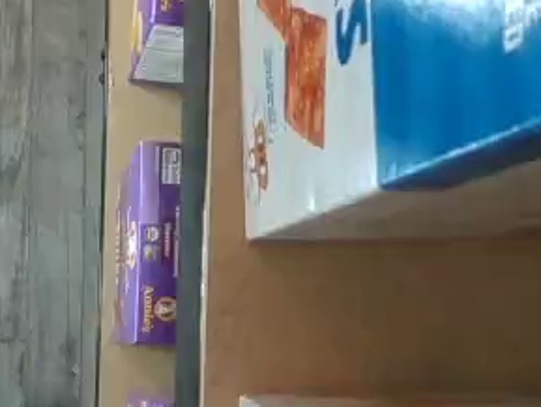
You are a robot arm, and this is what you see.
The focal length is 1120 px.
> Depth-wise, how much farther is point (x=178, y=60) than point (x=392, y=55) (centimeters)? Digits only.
71.0
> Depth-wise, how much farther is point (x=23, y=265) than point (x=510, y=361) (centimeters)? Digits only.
68.2
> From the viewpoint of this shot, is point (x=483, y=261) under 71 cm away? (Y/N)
Y
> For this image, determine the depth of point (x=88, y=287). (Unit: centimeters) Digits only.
102.1
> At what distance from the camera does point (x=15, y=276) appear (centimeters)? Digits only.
101.0
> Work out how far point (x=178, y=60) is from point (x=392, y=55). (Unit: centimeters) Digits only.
72.1
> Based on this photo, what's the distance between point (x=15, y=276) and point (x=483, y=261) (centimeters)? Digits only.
73.7
